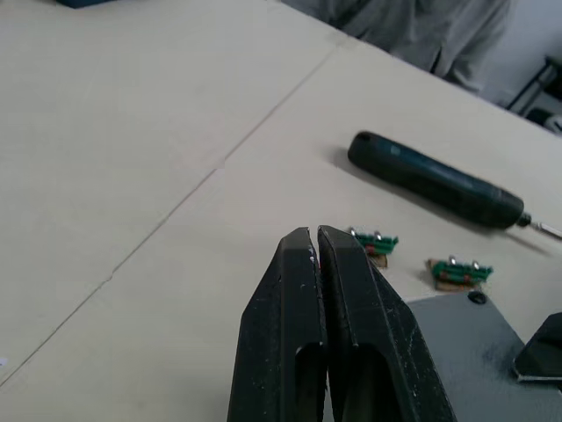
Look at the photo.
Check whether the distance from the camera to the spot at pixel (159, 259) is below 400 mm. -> yep
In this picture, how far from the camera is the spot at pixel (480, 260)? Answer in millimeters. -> 310 mm
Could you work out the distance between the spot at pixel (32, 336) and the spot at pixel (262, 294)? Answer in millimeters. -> 178 mm
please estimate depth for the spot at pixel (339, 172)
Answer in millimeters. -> 341 mm
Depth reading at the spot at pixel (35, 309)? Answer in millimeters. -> 191 mm
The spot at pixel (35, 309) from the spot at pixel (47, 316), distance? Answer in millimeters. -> 8 mm
